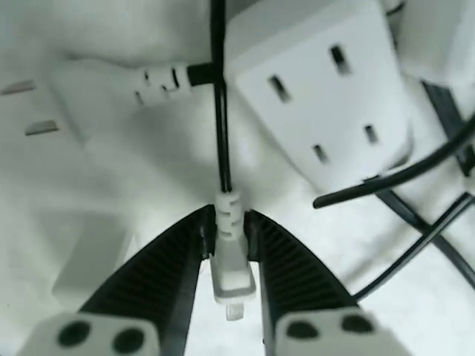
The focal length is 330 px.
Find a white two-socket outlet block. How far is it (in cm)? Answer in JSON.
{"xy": [312, 63], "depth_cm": 6.2}
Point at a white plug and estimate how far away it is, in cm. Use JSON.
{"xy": [231, 272], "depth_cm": 11.5}
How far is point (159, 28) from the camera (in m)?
0.09
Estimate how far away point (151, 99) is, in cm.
9.1
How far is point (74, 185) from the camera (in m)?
0.12
